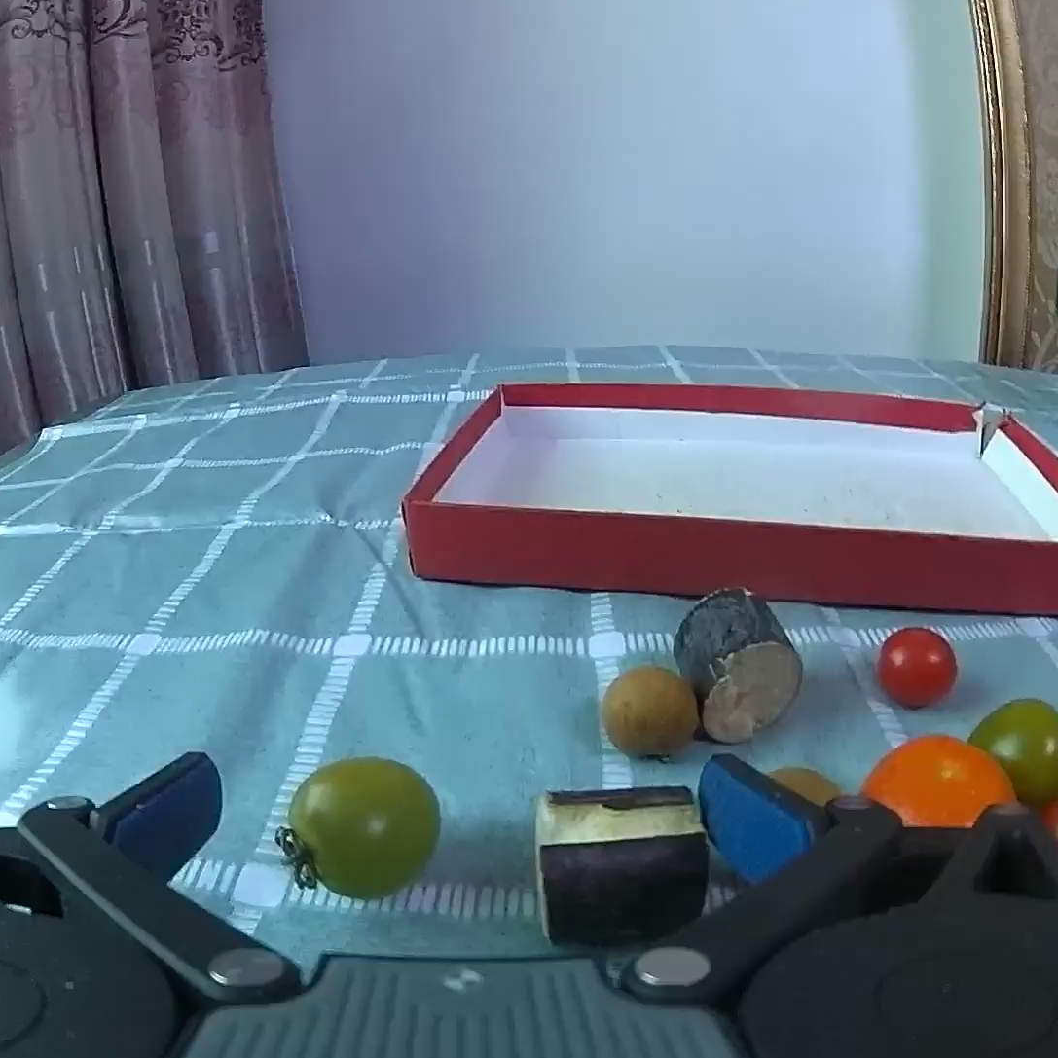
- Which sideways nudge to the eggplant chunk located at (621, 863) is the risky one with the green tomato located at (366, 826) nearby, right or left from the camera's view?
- left
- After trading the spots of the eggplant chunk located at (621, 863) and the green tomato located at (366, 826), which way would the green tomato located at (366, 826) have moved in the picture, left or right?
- right
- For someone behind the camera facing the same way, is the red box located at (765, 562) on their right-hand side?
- yes
